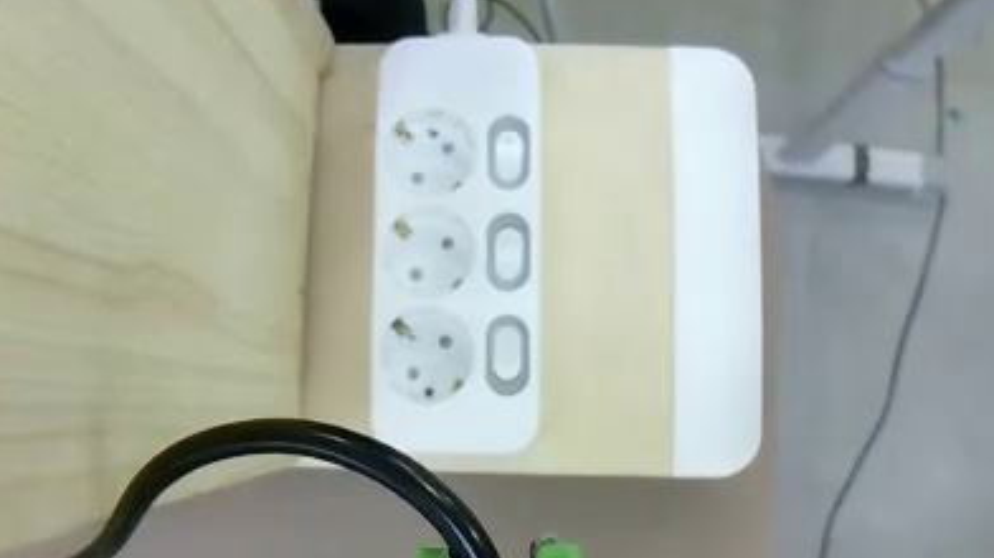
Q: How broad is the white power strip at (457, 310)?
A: Best guess: 0.069 m.
